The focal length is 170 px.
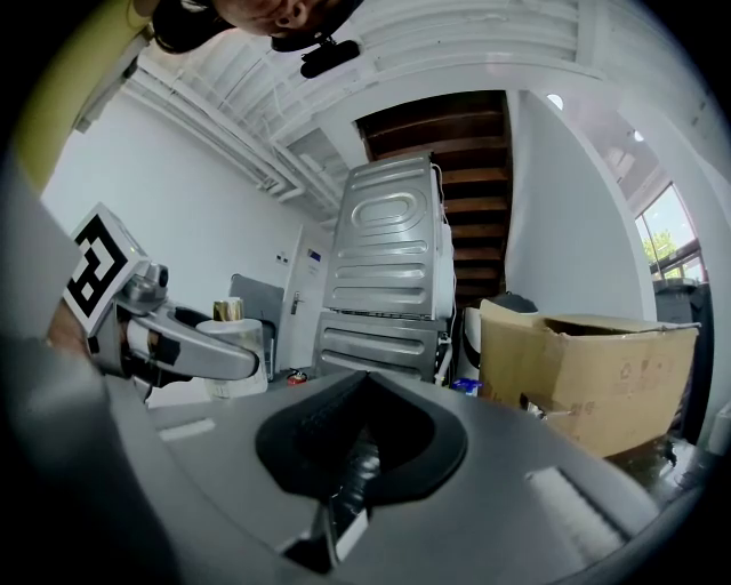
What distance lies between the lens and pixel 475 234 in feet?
5.071

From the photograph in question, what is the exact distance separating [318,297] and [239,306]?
2683 millimetres

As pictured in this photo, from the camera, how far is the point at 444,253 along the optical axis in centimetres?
69.1

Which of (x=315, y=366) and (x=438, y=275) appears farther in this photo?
(x=315, y=366)

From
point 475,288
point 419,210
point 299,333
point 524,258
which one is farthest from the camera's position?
point 299,333

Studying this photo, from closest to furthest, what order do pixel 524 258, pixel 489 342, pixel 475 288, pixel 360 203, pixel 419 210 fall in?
1. pixel 489 342
2. pixel 419 210
3. pixel 360 203
4. pixel 524 258
5. pixel 475 288

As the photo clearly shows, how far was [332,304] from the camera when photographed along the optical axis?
727 millimetres

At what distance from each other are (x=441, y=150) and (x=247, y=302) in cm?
226.0

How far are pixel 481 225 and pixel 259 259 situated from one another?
2491 millimetres

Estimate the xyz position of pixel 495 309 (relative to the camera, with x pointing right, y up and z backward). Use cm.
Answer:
(52.5, -8.0, -62.1)

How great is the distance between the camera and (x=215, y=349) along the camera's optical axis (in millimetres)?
96

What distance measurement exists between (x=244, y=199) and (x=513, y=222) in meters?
2.868

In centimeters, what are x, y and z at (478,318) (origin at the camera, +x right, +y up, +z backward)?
(70.7, -18.4, -100.0)

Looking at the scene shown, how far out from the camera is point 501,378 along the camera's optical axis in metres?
0.350

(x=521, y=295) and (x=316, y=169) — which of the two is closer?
(x=521, y=295)

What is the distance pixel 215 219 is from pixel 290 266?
3.616ft

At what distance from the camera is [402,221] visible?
26.75 inches

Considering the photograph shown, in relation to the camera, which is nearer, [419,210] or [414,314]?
[414,314]

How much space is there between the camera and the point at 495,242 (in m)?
1.602

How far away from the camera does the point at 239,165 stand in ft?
4.522

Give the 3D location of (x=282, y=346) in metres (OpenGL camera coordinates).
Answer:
(-1.156, -0.772, -2.140)

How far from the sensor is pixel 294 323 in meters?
2.315

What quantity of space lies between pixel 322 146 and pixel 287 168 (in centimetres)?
45.4
